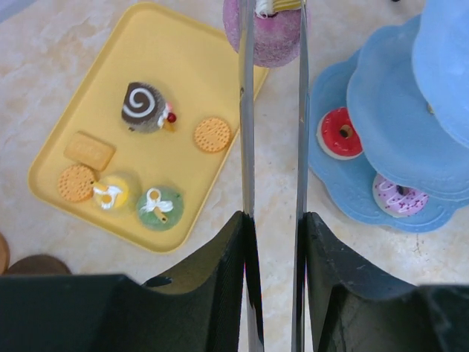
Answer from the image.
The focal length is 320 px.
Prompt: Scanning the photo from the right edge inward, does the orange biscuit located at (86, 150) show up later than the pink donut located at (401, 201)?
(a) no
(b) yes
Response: (b) yes

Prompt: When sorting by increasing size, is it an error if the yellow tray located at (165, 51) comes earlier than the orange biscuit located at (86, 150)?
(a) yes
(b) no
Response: (a) yes

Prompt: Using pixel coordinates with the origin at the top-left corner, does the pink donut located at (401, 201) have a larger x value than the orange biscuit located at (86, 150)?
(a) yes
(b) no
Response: (a) yes

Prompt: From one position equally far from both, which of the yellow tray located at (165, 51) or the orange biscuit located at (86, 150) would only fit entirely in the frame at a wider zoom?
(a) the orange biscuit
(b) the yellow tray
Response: (b) the yellow tray

